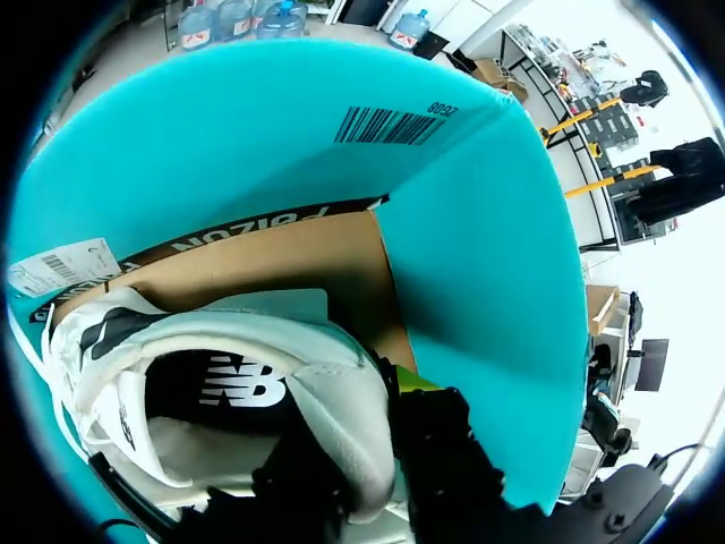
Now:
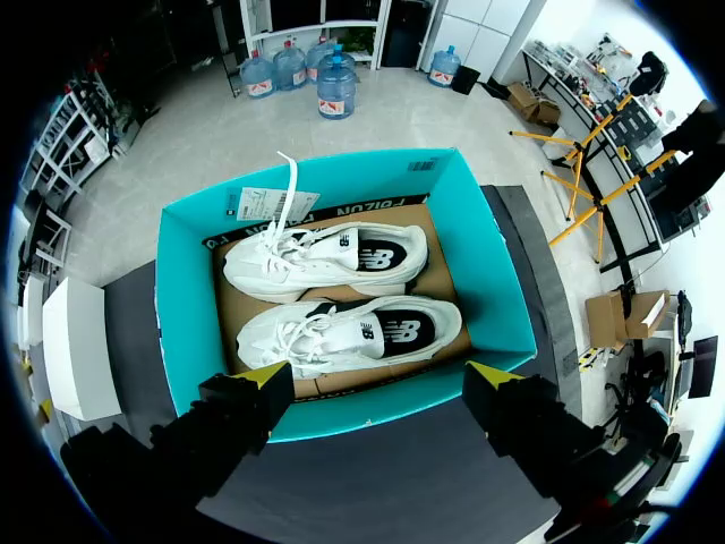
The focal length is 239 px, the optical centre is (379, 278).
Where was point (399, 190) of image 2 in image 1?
[314, 194]
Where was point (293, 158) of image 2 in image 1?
hidden
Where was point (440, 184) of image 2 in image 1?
[425, 176]
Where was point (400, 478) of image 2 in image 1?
out of view
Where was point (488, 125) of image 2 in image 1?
hidden
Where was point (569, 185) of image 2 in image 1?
hidden
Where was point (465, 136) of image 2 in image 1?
hidden
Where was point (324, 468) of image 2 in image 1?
out of view
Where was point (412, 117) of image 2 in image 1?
hidden
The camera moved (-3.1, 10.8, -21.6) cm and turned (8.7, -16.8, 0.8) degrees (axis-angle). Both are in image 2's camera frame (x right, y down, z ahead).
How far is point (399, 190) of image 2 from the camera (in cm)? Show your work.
In image 1: (314, 194)
Lens distortion: too large to triangulate
Depth ≈ 35.1 cm
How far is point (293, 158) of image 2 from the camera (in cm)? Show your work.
In image 1: hidden, so can't triangulate
Depth ≈ 130.3 cm
